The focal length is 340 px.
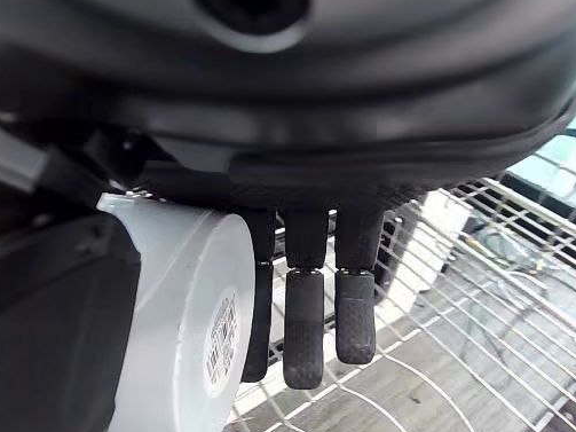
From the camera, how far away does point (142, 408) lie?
0.241 feet

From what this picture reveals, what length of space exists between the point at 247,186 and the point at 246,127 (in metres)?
0.022

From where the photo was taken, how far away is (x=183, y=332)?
0.075m

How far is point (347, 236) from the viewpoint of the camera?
0.143 meters

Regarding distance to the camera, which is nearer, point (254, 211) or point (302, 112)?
point (302, 112)

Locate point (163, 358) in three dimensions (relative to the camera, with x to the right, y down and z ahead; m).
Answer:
(-0.027, 0.030, 0.073)

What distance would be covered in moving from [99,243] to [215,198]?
0.036m

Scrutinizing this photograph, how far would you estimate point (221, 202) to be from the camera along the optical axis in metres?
0.097

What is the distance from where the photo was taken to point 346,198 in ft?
0.302

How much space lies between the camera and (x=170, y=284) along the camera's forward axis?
7.7 centimetres

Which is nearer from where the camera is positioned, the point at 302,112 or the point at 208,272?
the point at 302,112

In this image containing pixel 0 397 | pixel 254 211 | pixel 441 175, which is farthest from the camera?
pixel 254 211

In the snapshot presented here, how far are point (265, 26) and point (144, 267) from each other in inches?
2.19

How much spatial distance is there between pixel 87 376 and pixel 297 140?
56 millimetres

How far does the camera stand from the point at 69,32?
4.6cm

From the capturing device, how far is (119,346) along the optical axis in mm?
68

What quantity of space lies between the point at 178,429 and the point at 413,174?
76mm

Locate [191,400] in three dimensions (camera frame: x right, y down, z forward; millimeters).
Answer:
(-23, 44, 81)

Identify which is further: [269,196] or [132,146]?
[269,196]

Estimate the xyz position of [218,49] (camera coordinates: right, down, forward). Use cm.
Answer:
(-0.9, -2.2, 4.8)

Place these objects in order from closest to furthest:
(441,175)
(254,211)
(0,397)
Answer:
(0,397), (441,175), (254,211)

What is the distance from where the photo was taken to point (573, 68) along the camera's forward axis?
2.01 inches

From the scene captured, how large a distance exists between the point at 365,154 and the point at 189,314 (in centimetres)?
5.2
